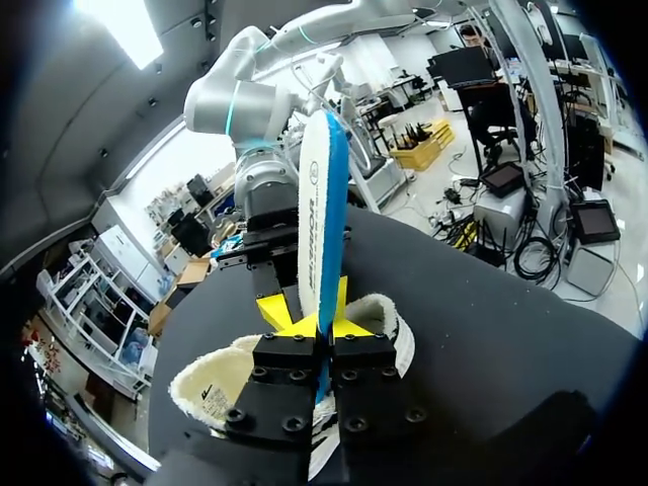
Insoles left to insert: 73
Need depth of the blue insole @ (322,182) from the camera.
=> 84 mm
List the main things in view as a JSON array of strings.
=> ["robot arm", "insole", "shoes", "black gripper", "dark table", "monitor", "office chair", "cables", "ceiling light", "white rack"]
I'd like to know the distance between the blue insole @ (322,182) and the spot at (193,306).
=> 612 mm
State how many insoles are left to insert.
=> 73 insoles
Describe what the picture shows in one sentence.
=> A black gripper holds a white and blue insole upright above a pair of light-coloured shoes on a dark table, with a robot arm and a cluttered lab behind.
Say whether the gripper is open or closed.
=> Closed on an object
Along the viewing direction, how far away is the spot at (372,344)?
=> 78 mm
